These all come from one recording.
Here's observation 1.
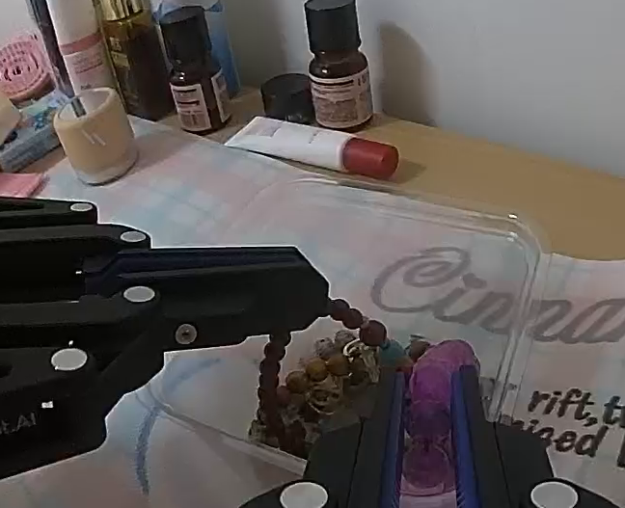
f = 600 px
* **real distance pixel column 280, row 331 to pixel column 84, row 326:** 5.3 centimetres
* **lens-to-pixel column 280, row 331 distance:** 15.0 centimetres
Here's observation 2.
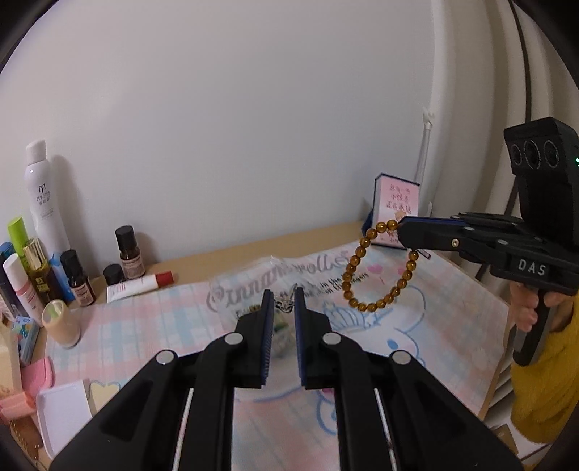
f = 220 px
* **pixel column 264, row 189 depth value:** 41.3 centimetres
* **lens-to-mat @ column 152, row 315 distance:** 24.0 centimetres
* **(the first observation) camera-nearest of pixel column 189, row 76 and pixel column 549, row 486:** Pixel column 549, row 486
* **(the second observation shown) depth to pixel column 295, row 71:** 32.1 centimetres
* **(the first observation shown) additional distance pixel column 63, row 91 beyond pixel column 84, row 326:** 33.4 centimetres
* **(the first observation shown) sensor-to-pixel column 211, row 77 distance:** 37.9 centimetres
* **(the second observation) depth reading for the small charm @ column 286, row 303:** 29.4 centimetres
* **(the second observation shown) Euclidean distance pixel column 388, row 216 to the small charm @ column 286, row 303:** 30.0 centimetres
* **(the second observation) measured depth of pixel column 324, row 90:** 37.1 centimetres
